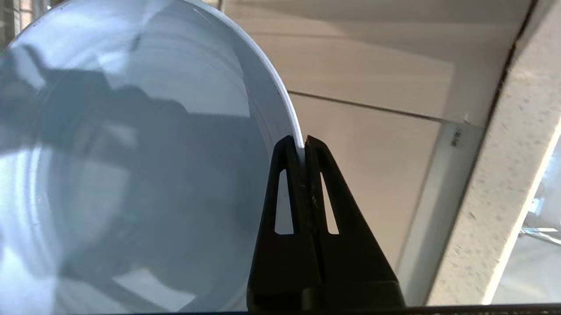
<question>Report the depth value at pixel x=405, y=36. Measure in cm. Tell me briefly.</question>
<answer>Measured from the camera, pixel x=405, y=36 is 24.7 cm away.</answer>
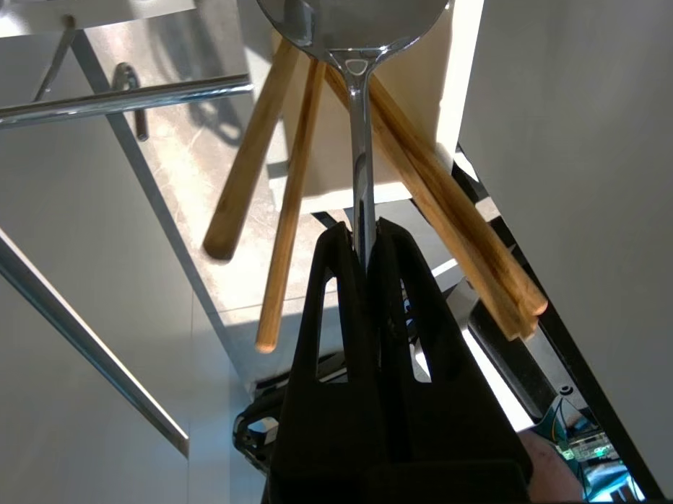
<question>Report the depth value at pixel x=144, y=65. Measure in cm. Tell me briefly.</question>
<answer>Measured from the camera, pixel x=144, y=65 is 80.1 cm away.</answer>
